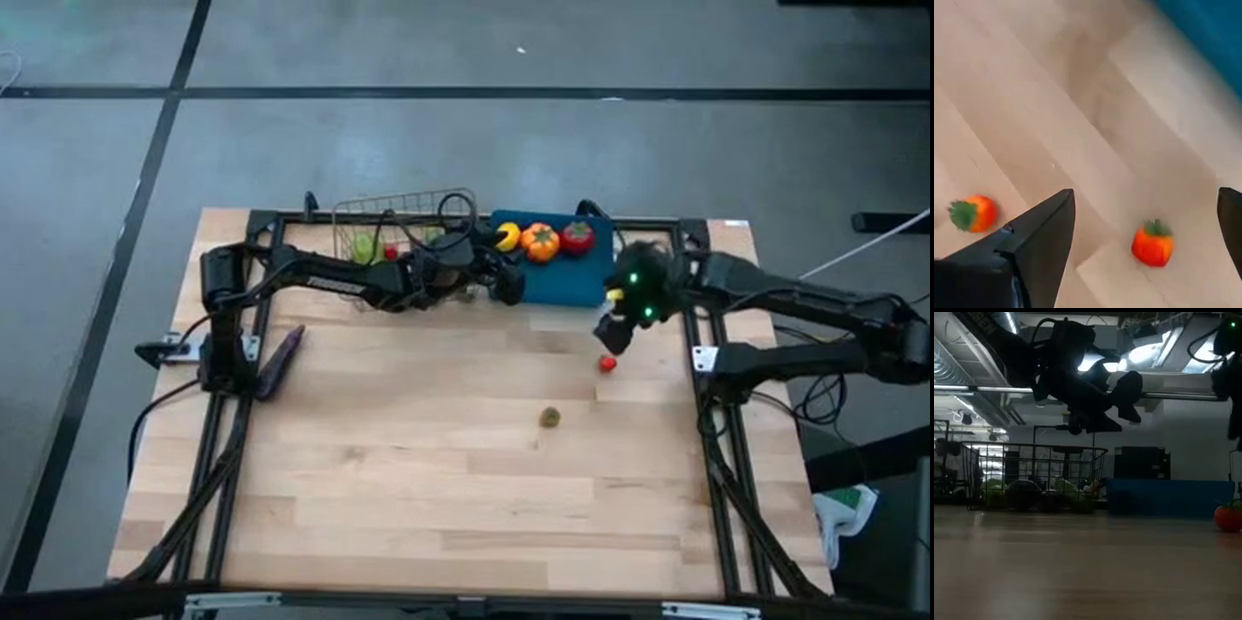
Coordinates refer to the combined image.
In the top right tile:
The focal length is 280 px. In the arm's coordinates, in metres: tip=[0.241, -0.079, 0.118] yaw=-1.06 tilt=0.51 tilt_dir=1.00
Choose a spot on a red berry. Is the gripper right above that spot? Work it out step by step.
Red berry: at (1153, 243)
Spot straight below the gripper: (1172, 191)
Error right in the image: about -0.011 m
Error up in the image: about -0.035 m
Image right, in the arm's axes = (cos(yaw), sin(yaw)) = (cos(-1.06), sin(-1.06)) = (0.489, -0.872)
Image up, in the arm's axes = (-sin(yaw), cos(yaw)) = (0.872, 0.489)
Move = error right * image right + error up * image up = -0.011 * (0.489, -0.872) + (-0.035) * (0.872, 0.489) = (-0.036, -0.008) m
Target = tip + move = (0.241, -0.079) + (-0.036, -0.008) = (0.205, -0.087) m
Distance to move = sqrt((-0.036)^2 + (-0.008)^2) = 0.037 m
Lined up (within 0.02 m)? 0.037 >= 0.02, so no
